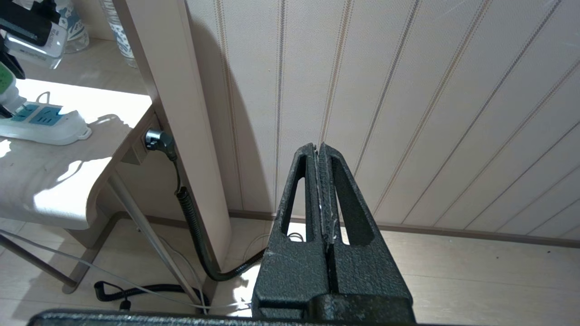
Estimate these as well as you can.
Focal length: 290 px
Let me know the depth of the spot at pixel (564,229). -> The camera is 0.960m from the spot at pixel (564,229).
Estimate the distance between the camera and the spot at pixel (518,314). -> That's 1.022m.
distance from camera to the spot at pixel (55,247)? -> I'd estimate 1.107m.
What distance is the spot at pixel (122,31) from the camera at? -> The spot at pixel (122,31) sits about 0.450m away.
